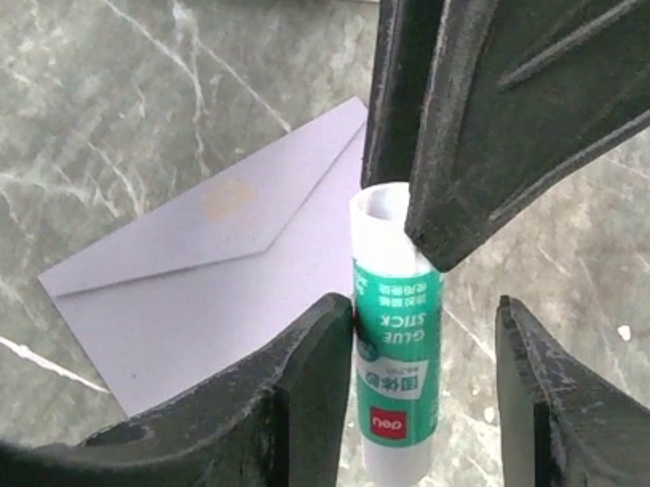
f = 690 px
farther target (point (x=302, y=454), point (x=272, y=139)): Point (x=272, y=139).
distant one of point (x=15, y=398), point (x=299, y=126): Point (x=299, y=126).
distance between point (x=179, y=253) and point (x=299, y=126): 11.2 cm.
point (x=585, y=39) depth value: 11.3 cm.
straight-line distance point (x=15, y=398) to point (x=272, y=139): 20.6 cm.
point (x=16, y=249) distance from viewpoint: 42.9 cm.
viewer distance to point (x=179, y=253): 42.9 cm.
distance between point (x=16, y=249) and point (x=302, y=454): 37.0 cm.
